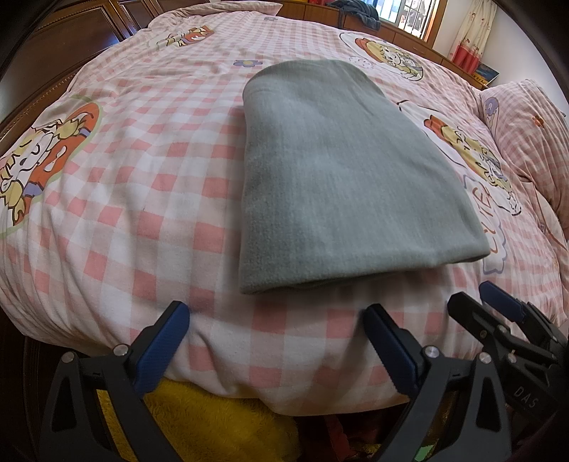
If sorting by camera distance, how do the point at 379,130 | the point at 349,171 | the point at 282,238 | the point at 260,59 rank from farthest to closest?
the point at 260,59 → the point at 379,130 → the point at 349,171 → the point at 282,238

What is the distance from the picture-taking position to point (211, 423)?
10.0 centimetres

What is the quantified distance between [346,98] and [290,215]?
14.0cm

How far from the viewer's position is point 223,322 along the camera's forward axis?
10.0 centimetres

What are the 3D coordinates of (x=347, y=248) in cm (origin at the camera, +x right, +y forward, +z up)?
(2.8, 8.2, -0.2)

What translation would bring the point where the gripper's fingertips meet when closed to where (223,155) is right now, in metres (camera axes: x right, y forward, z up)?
(-0.037, 0.013, 0.098)

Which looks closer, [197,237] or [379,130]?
[197,237]

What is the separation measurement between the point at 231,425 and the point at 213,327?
8.2 cm

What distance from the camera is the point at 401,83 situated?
40.4cm

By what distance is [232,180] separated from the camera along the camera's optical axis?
0.132 metres

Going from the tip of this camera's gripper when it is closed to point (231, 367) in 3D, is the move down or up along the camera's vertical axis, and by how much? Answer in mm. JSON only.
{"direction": "down", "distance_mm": 28}

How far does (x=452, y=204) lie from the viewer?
0.341ft

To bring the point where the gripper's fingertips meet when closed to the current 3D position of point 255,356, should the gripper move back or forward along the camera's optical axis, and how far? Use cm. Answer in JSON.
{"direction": "back", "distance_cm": 3.4}

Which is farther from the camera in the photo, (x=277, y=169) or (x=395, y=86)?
(x=395, y=86)

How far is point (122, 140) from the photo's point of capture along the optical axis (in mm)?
145

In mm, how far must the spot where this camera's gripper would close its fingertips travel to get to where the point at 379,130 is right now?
144

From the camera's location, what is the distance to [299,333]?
10.1 centimetres

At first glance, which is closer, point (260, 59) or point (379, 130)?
point (379, 130)

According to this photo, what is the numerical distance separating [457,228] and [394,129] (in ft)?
0.308

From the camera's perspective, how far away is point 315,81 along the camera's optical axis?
146 millimetres

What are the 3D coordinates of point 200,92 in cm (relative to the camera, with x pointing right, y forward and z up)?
(-9.1, 20.7, 18.3)

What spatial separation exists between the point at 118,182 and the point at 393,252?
0.578ft

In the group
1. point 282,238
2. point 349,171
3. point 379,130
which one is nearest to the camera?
point 282,238

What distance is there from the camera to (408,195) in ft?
0.353

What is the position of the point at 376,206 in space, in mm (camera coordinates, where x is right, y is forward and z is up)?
(50, 99, 18)

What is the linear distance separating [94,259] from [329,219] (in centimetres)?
13.4

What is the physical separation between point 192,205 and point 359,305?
11.0 centimetres
